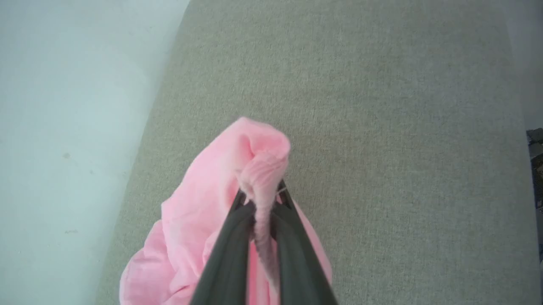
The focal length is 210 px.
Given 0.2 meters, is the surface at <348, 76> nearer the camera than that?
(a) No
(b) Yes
(a)
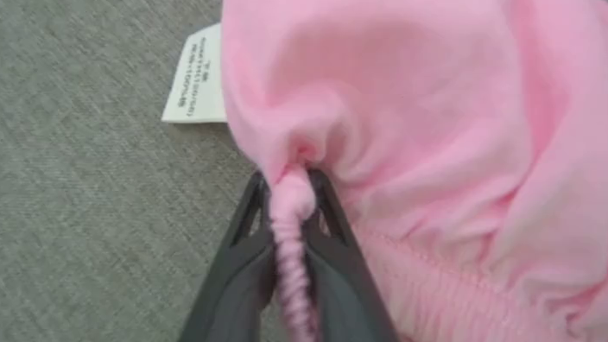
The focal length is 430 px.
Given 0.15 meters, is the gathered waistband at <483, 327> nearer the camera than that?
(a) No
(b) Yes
(b)
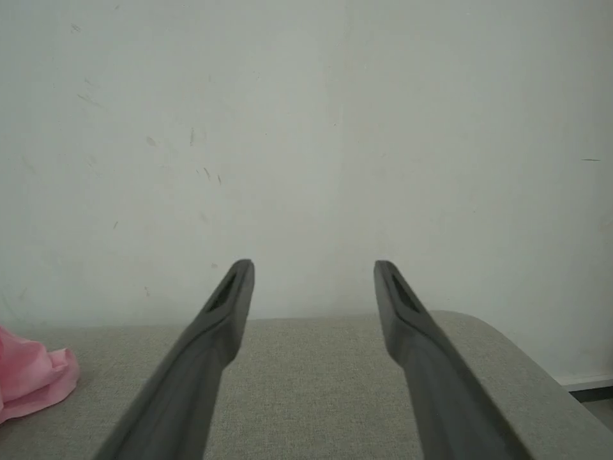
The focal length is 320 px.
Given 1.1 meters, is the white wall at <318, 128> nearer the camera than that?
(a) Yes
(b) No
(a)
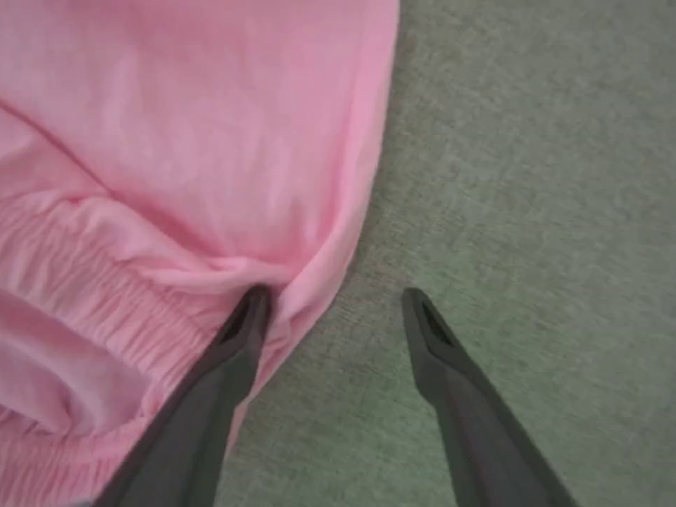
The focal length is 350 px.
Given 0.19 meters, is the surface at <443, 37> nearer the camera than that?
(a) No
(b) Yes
(b)
